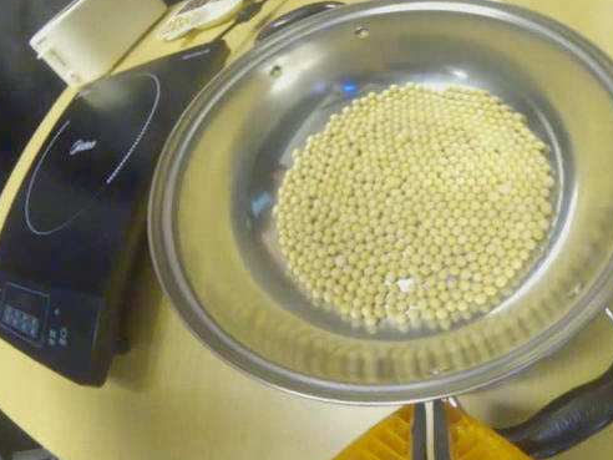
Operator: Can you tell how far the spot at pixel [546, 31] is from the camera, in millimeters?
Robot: 169 millimeters
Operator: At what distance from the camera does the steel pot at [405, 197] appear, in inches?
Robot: 8.6 inches
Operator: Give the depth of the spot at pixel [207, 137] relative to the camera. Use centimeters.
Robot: 24.1 centimeters
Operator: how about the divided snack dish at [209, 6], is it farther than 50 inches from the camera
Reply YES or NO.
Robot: NO
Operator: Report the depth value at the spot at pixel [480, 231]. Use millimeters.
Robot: 192 millimeters
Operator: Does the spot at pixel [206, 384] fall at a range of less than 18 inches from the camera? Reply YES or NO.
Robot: YES
